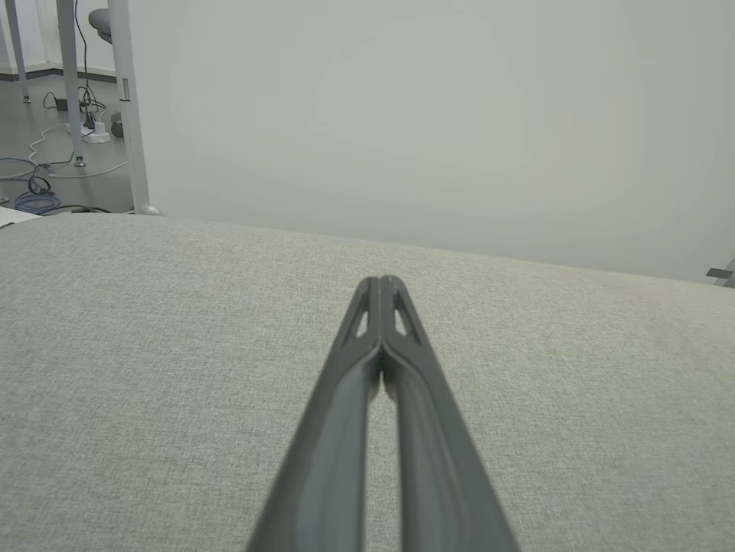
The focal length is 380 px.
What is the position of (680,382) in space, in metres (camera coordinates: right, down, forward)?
(0.263, 0.090, 0.310)

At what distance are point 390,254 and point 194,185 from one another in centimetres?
42.2

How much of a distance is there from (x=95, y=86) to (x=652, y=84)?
2.882 meters

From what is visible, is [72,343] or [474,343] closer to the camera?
[72,343]

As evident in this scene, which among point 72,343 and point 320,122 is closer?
point 72,343

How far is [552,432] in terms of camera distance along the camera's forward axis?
0.248m

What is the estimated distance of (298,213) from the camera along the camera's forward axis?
0.681 m

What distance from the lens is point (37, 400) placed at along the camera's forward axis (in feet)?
0.685

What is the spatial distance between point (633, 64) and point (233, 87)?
1.998 feet

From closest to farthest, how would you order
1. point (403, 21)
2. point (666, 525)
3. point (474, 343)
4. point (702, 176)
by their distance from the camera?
point (666, 525)
point (474, 343)
point (403, 21)
point (702, 176)

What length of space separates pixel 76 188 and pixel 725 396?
1615 millimetres

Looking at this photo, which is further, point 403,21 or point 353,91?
point 353,91

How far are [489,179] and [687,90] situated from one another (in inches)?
12.97

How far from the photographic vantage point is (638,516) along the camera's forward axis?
212mm

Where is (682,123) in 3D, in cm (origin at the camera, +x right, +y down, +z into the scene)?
(52.1, -25.1, 59.3)

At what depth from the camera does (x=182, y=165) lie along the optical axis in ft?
2.062

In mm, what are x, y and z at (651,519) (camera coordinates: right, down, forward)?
(164, 140, 211)

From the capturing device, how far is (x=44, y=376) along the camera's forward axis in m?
0.222

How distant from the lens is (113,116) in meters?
1.681

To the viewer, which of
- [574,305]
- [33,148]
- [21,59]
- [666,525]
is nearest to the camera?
[666,525]

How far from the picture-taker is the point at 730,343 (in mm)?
383

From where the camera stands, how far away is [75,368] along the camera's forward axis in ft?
0.755

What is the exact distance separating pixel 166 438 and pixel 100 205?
1.230 meters
